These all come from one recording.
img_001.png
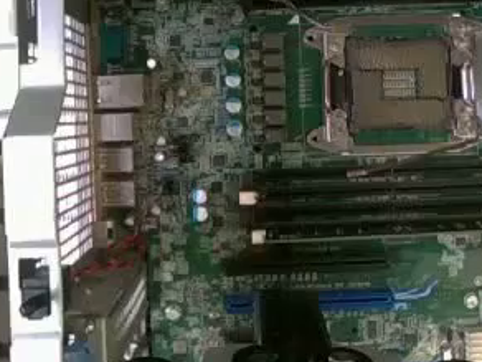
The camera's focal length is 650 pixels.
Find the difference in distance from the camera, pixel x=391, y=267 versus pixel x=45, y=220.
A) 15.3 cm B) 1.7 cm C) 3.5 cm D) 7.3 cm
A
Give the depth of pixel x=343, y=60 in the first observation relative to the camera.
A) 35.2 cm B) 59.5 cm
A
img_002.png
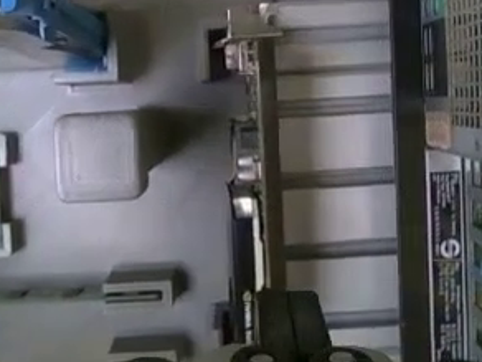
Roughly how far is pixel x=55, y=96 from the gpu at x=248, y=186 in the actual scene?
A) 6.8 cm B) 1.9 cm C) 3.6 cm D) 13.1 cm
D
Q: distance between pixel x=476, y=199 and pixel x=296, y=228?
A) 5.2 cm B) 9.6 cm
B
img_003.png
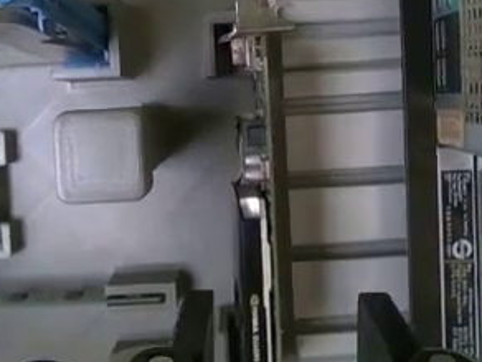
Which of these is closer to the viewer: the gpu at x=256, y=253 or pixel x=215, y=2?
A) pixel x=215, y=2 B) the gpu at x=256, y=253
B
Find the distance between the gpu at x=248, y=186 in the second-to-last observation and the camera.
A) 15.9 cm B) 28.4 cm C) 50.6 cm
B
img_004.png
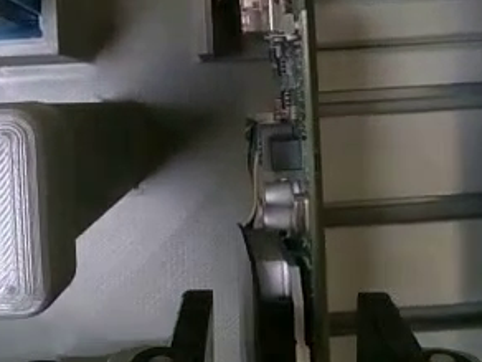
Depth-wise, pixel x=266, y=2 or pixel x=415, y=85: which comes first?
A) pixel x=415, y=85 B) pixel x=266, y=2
B
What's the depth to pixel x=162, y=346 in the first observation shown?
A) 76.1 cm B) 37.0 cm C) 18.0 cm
B
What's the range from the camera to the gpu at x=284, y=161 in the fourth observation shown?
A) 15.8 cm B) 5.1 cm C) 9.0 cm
A
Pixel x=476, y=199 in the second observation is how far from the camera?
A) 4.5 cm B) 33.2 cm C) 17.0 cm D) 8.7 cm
B
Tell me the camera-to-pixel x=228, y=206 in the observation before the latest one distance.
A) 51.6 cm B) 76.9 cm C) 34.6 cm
C
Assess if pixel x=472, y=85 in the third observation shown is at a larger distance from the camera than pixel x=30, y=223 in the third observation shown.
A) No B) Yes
A
